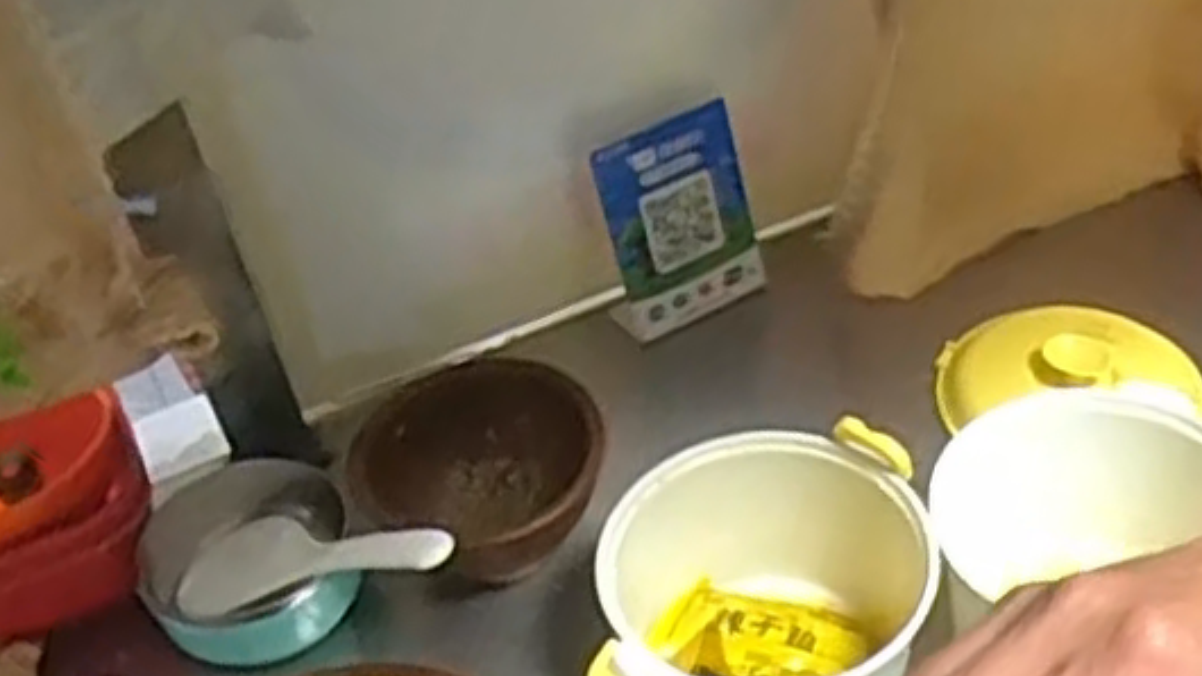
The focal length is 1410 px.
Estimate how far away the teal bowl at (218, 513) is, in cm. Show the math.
Edges: (138, 574), (364, 574)
Actual size ≈ 13.8 cm
Size in the image = 364 − 138 = 226 px
Depth = focal length × actual size / size in the image = 1410 × 13.8 / 226 = 86.1 cm
